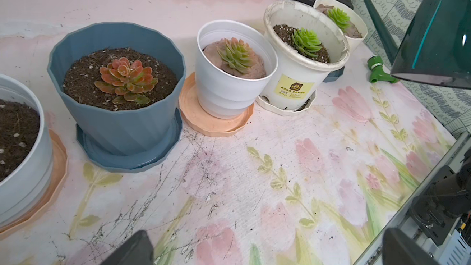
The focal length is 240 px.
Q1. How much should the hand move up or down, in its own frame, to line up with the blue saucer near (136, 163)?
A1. 13.1 cm down

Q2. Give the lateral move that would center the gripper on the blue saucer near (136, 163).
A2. 18.2 cm to the left

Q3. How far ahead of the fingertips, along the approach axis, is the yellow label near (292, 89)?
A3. about 34.6 cm

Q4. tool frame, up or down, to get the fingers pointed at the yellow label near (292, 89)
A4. down

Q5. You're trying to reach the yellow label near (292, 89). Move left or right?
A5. right

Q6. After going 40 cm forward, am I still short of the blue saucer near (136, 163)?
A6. no

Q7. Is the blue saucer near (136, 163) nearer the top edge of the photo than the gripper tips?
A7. yes

